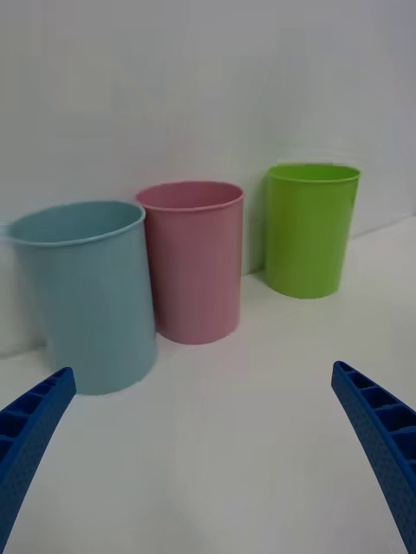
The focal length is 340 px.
### From where the camera stands, is pixel (96, 112) or pixel (287, 505) closer?
pixel (287, 505)

### Can you tell how far pixel (207, 93) is from the camera (cm)?
~53.6 cm

### If I'm looking through this camera, how far away is the pink bin (cm)? If it isn't there, say "NOT_FOUND".
~47.0 cm

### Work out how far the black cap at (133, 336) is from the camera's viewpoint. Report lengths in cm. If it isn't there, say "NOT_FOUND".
NOT_FOUND

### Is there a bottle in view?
no

